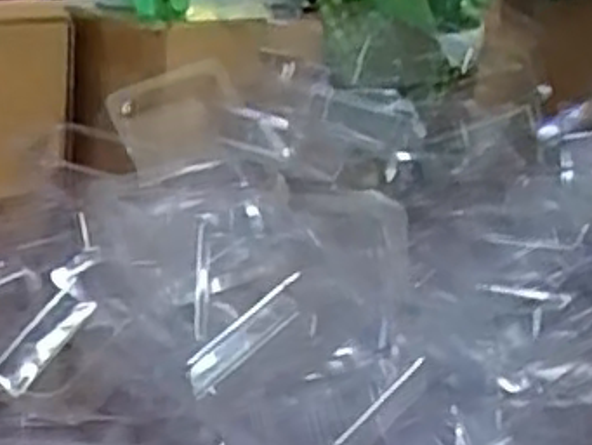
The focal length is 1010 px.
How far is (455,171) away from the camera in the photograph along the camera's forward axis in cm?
62.3

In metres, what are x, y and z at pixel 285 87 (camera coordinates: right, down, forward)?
(-0.007, -0.082, 0.619)

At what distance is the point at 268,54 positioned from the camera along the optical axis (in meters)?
0.607

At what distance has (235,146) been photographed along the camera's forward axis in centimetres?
53.9

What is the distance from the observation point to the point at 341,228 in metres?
0.538

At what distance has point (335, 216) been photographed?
21.14 inches

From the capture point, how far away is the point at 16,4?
59.2 cm

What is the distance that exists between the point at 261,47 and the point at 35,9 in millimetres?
138

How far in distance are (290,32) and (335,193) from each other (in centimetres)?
13.1

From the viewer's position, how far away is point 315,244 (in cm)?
53.5

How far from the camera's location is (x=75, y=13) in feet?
2.009

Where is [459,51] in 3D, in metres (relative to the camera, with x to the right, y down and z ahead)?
(0.101, -0.108, 0.653)

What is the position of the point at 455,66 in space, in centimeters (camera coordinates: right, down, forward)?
(10.0, -9.8, 65.6)

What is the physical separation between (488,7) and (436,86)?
76 mm

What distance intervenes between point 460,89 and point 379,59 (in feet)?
0.356

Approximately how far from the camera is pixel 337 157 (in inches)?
21.93
